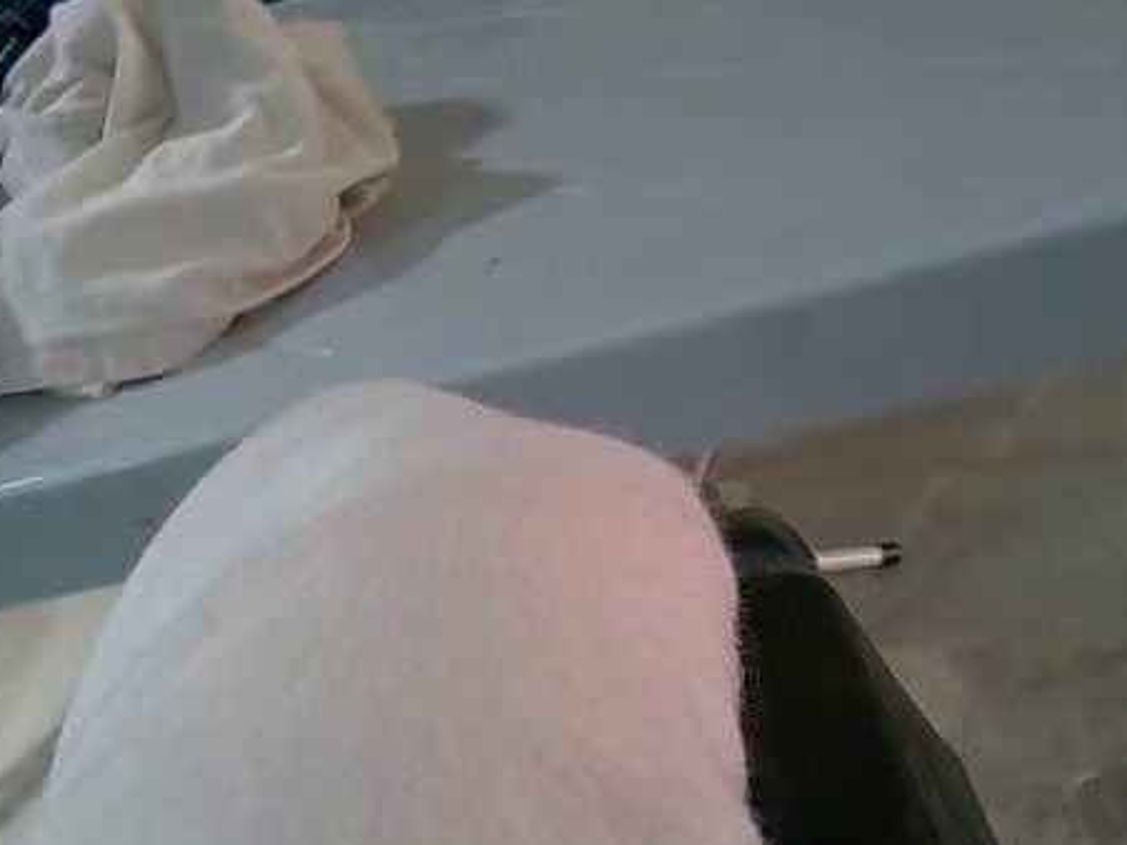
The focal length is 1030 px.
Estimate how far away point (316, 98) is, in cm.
37.7
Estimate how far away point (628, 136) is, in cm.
40.6
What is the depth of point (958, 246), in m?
0.27
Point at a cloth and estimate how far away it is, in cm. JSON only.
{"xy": [198, 146], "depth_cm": 34.6}
